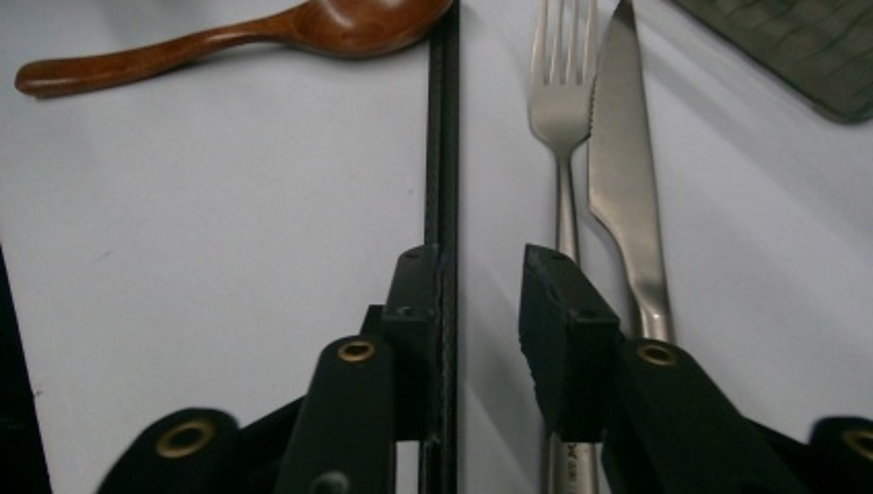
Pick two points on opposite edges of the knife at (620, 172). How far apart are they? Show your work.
True span ≈ 2.0 cm
Edges: (590, 176), (654, 169)
Span in the image = sqrt((654 - 590)^2 + (176 - 169)^2) = 64 px
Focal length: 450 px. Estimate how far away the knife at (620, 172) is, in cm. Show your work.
Distance = focal length * true span / span in the image = 450 * 2.0 / 64 = 14.1 cm
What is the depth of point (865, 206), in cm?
13.4
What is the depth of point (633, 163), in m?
0.14
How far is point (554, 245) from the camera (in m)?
0.14
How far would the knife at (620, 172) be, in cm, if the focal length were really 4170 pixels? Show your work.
Distance = focal length * true span / span in the image = 4170 * 2.0 / 64 = 130.3 cm
